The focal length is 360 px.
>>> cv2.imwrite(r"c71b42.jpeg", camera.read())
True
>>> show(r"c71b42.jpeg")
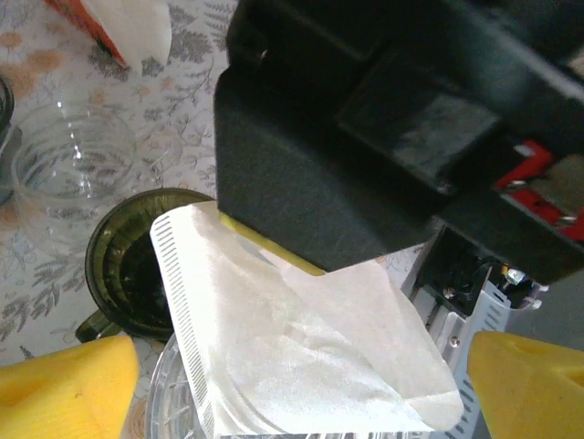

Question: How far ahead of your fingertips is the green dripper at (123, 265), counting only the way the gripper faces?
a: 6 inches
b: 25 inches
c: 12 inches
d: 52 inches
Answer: a

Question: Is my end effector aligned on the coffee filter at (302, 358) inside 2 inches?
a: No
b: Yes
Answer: b

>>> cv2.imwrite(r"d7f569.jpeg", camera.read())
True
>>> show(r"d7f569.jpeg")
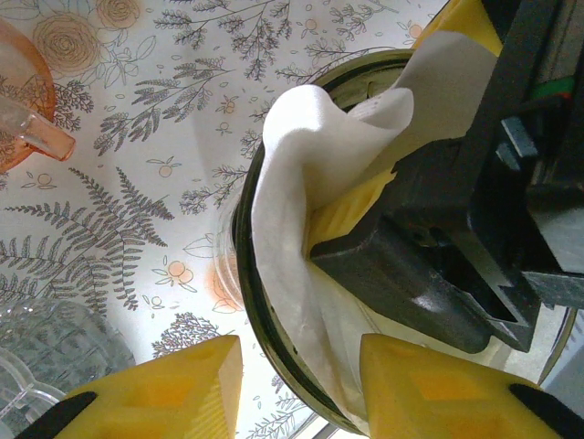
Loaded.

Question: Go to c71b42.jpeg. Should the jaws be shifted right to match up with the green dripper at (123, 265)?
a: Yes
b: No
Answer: b

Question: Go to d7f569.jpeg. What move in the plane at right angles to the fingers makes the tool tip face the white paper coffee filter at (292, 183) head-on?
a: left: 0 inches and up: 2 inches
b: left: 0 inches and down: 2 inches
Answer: a

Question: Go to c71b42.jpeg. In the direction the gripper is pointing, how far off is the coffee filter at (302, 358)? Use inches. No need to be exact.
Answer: 1 inch.

